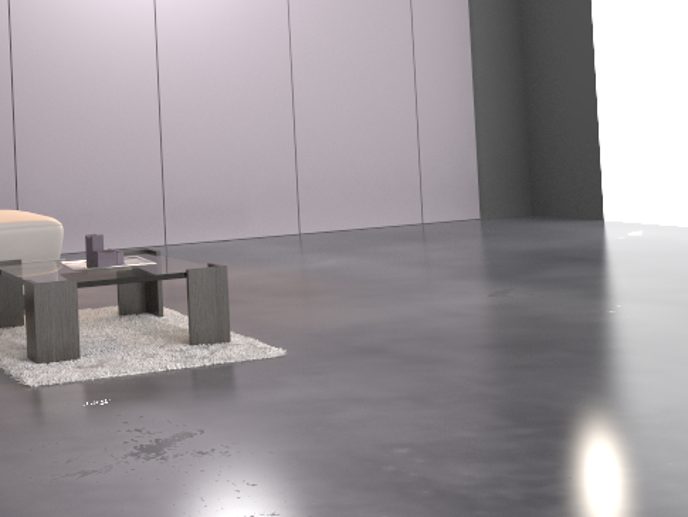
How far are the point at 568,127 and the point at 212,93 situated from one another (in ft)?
8.72

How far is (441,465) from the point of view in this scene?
2914 mm

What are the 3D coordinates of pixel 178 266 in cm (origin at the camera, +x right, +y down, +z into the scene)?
(-61, 3, 466)

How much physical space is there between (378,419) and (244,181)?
551cm

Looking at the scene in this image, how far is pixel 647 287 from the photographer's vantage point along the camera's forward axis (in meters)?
5.61

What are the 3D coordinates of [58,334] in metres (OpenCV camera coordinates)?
(-0.96, 0.26, 4.25)

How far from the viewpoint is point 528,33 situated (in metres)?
9.63

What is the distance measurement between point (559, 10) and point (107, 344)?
570 centimetres

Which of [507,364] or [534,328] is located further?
[534,328]

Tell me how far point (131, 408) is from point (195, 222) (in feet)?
16.7

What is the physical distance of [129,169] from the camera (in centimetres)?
836

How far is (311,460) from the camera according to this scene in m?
2.98

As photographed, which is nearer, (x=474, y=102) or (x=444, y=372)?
(x=444, y=372)

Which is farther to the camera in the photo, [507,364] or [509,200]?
[509,200]

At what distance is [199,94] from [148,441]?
18.3 ft

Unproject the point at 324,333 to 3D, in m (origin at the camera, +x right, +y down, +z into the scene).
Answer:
(-0.08, 0.27, 4.74)

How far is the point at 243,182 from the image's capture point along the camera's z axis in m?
8.74

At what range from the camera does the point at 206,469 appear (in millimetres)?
2933

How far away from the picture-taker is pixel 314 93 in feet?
29.3

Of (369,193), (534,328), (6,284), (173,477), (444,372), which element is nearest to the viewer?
(173,477)

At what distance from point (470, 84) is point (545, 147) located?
736 millimetres

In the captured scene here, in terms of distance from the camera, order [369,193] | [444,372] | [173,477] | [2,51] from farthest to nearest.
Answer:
[369,193], [2,51], [444,372], [173,477]

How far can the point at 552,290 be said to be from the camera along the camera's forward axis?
18.5 feet
